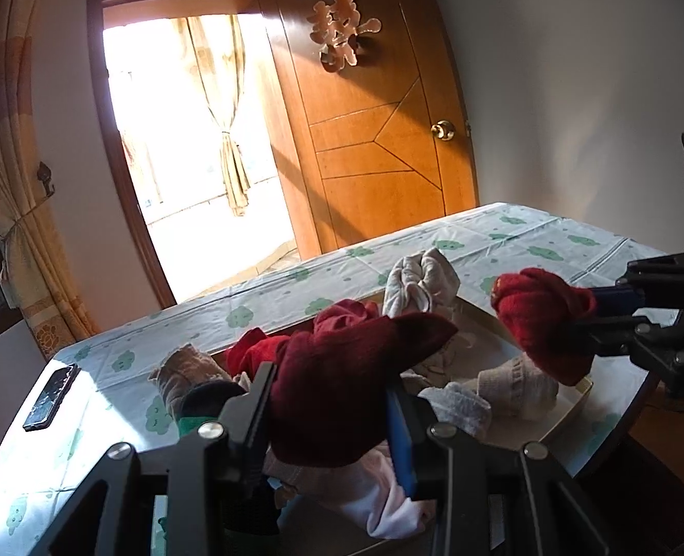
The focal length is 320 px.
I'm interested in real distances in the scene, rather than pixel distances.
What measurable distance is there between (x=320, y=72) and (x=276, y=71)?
0.866ft

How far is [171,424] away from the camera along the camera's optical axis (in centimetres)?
24.9

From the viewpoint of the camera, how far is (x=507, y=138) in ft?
2.59

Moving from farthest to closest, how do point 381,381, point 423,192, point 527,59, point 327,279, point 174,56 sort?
point 174,56 → point 423,192 → point 527,59 → point 327,279 → point 381,381

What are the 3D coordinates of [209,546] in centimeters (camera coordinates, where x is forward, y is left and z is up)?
(3.6, 2.3, -4.7)

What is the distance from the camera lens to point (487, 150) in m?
0.84

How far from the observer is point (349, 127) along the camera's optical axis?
103.9cm

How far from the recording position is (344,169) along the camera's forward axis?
45.49 inches

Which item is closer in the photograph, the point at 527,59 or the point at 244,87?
the point at 527,59

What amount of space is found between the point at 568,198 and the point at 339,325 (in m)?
0.88

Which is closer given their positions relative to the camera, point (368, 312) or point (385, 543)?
point (385, 543)

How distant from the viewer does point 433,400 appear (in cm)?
18.5

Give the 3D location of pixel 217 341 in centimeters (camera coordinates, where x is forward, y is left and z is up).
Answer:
(38.4, 16.3, -8.3)

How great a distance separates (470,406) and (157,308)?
42.70 inches

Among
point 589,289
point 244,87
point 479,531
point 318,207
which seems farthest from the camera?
point 244,87

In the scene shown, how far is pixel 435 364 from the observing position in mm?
250

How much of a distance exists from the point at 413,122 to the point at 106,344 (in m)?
0.98

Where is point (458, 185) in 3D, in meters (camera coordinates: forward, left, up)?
(0.894, -0.360, 0.285)

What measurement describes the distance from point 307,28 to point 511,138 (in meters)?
0.83

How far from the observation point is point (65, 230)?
2.259 ft

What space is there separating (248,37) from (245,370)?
1599mm

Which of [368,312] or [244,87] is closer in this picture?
[368,312]

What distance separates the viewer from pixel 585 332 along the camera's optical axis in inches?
4.17
